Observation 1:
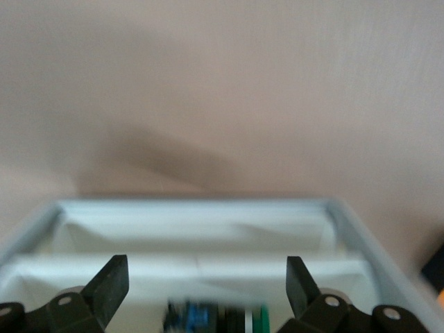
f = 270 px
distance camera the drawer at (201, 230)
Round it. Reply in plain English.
I'd estimate 25 centimetres.
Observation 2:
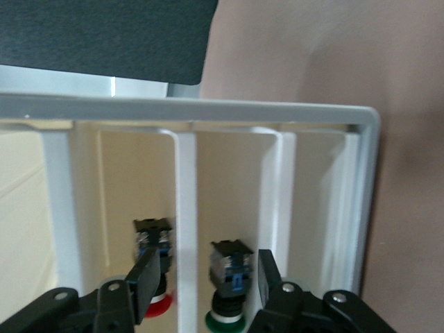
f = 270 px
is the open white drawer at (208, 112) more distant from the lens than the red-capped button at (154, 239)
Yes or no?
no
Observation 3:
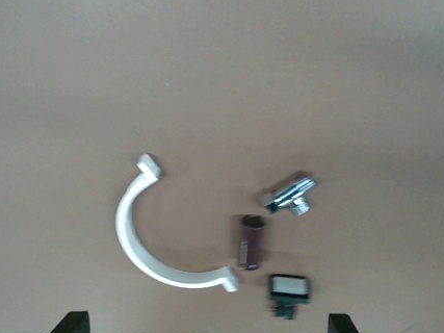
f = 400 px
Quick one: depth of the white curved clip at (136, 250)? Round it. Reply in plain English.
About 50 centimetres.
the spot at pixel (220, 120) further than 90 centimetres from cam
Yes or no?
no
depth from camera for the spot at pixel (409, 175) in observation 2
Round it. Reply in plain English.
Somewhere near 19 centimetres.
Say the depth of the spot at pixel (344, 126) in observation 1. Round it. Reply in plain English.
Estimated at 23 centimetres.
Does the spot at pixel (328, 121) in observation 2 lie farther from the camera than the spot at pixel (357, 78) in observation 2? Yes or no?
no
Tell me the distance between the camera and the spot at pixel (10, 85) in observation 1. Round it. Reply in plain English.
Looks like 22 centimetres.
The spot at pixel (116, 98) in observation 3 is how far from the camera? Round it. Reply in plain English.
The depth is 44 centimetres.
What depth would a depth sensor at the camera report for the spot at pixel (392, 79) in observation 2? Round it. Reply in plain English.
I'd estimate 21 centimetres.
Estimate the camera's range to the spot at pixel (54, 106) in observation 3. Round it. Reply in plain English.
The camera is 45 centimetres from the spot at pixel (54, 106) in observation 3.
